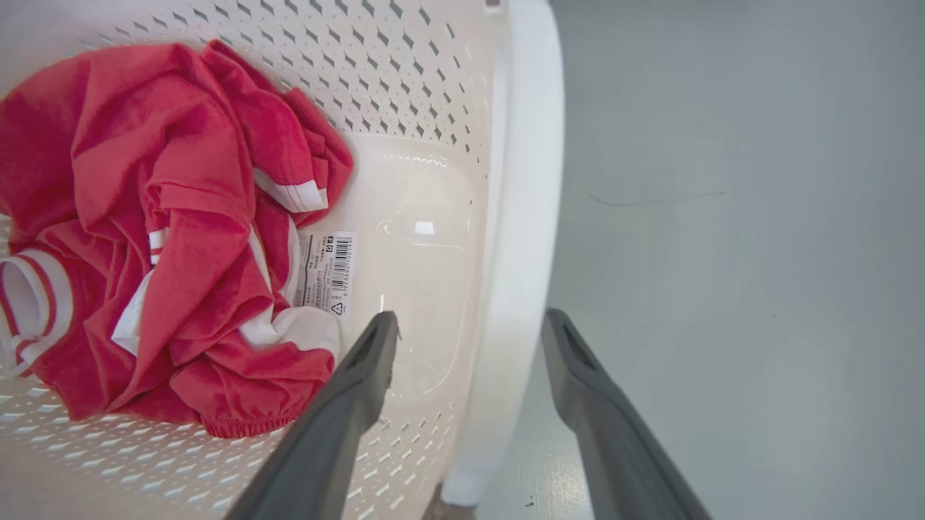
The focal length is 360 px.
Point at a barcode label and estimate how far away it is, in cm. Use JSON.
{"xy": [329, 271], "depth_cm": 21.6}
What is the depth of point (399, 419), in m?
0.202
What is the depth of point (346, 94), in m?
0.189
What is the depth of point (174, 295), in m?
0.164
